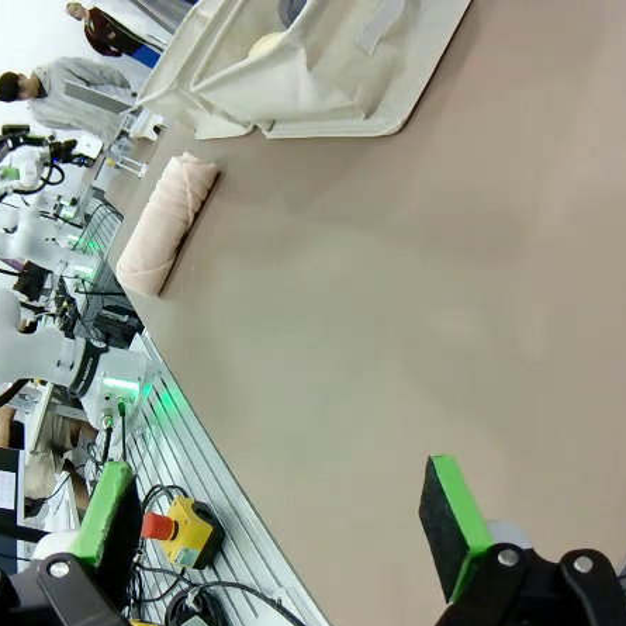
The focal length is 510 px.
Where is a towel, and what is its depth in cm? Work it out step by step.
Pixel: (145, 263)
Opposite edges: (132, 290), (196, 158)
Apparent span = sqrt((196 - 132)**2 + (290 - 158)**2) = 147 px
Real span ~ 21.3 cm
Distance = focal length * real span / apparent span = 510 * 21.3 / 147 = 73.9 cm
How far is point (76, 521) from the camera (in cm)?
108.1
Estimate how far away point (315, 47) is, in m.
0.339
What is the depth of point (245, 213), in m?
0.595
